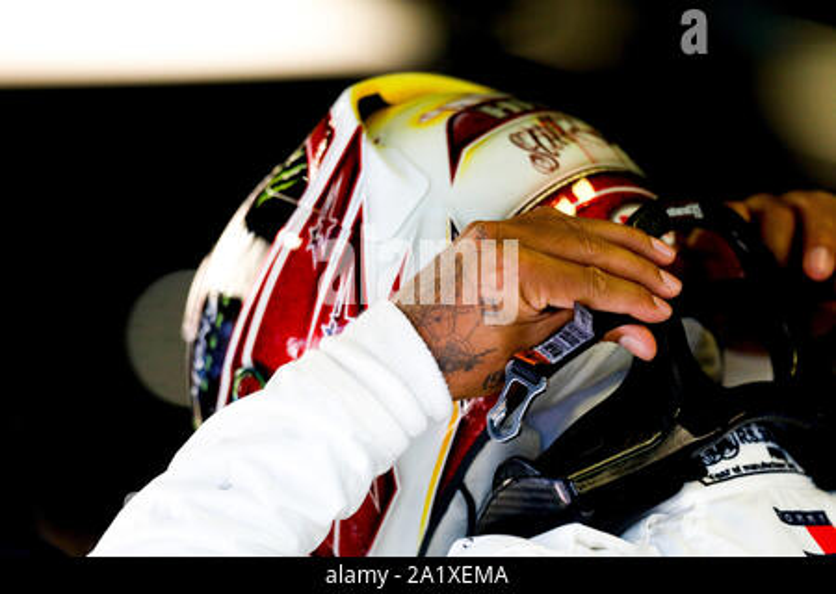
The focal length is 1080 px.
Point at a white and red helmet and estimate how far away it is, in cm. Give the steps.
Pixel: (381, 242)
Endpoints: (318, 550), (478, 86)
Size in the image = √((478 − 318)² + (550 − 86)²) = 491 px
Actual size ≈ 28.0 cm
Depth = focal length × actual size / size in the image = 1080 × 28.0 / 491 = 61.6 cm
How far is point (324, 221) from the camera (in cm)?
62.3
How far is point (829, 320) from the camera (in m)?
0.614
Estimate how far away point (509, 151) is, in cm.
61.5
